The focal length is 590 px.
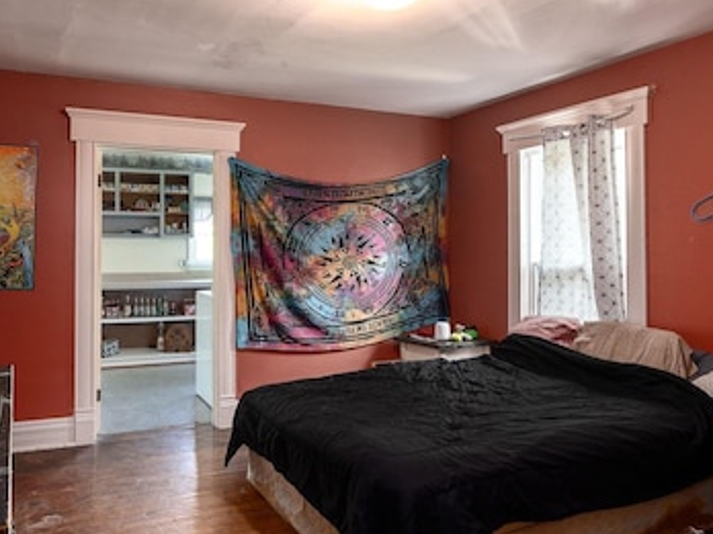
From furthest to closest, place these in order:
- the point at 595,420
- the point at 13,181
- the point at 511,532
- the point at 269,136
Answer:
the point at 269,136, the point at 13,181, the point at 595,420, the point at 511,532

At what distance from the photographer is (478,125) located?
4.89 meters

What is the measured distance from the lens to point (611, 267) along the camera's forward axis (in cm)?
380

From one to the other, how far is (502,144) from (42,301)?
3.50 metres

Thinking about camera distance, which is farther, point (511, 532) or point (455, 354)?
point (455, 354)

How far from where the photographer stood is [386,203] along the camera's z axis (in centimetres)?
490

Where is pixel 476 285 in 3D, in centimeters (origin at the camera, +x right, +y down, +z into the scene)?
(97, 14, 496)

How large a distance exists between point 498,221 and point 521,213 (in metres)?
0.24

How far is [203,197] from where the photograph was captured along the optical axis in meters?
7.05

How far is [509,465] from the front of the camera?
7.28ft

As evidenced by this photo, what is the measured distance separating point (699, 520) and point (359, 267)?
2.70 metres

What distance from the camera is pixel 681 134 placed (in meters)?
3.43

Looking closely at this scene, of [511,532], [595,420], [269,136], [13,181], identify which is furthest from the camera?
[269,136]

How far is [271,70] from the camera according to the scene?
147 inches

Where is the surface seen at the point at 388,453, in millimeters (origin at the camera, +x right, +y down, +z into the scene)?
(109, 674, 2193)

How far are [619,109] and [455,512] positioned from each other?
2754mm

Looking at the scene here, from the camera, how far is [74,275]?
3778 mm

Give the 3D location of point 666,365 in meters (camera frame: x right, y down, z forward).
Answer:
(1.57, 0.49, 3.18)

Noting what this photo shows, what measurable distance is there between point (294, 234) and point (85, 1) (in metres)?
2.26

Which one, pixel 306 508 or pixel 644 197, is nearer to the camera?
pixel 306 508

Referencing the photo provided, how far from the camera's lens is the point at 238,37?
3.13 metres

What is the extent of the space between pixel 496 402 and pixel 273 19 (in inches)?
86.8
